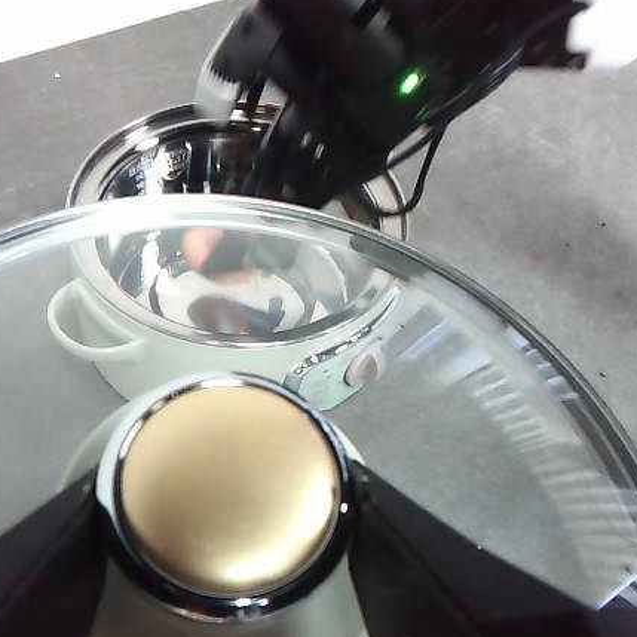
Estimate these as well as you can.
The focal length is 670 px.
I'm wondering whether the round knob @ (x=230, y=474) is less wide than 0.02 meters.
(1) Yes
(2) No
2
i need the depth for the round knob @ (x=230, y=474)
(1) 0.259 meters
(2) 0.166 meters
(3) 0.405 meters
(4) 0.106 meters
4
